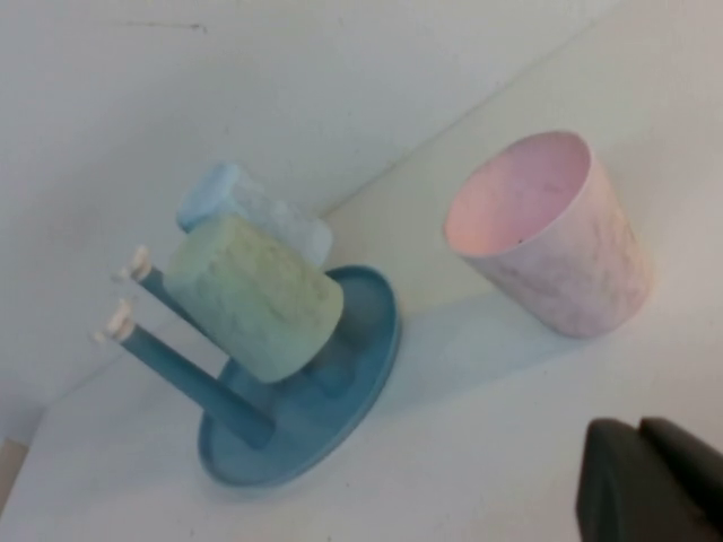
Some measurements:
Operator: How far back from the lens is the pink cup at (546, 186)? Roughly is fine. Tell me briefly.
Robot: The pink cup at (546, 186) sits 15 in from the camera.
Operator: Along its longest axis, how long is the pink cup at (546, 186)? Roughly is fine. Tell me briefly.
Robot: From one end to the other, the pink cup at (546, 186) is roughly 4 in.
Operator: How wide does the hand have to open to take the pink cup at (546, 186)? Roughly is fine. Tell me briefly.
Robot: The pink cup at (546, 186) has a width of 3 in.
